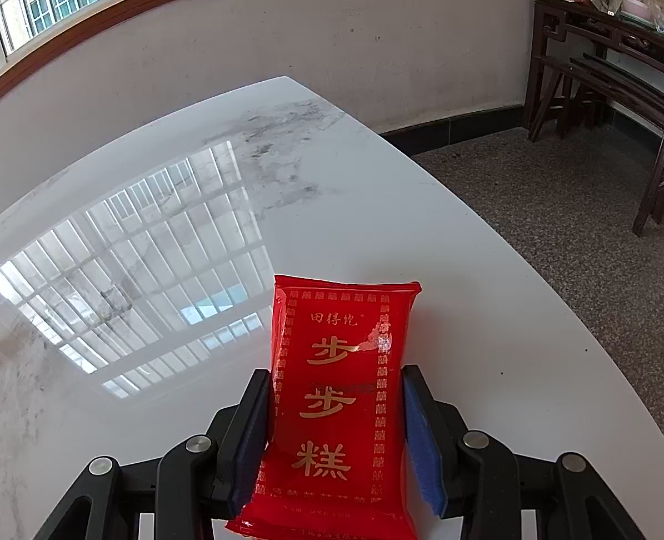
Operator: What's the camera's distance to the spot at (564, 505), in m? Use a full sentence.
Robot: Seen from the camera, the spot at (564, 505) lies at a depth of 0.043 m.
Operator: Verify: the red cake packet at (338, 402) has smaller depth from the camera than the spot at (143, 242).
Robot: Yes
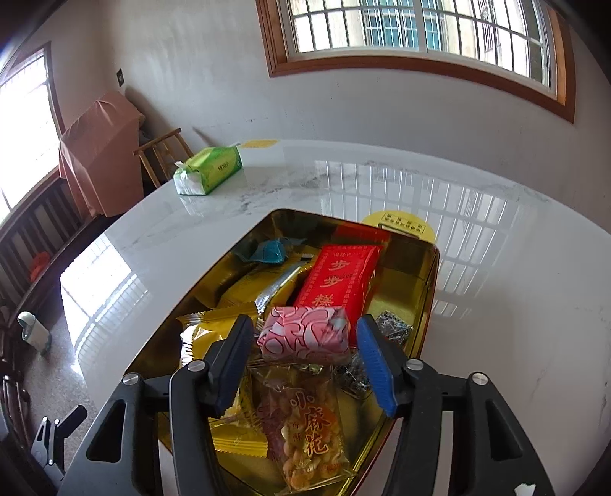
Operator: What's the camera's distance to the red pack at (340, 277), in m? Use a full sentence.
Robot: Seen from the camera, the red pack at (340, 277) lies at a depth of 0.187 m.
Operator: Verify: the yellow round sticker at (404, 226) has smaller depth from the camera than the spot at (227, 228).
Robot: Yes
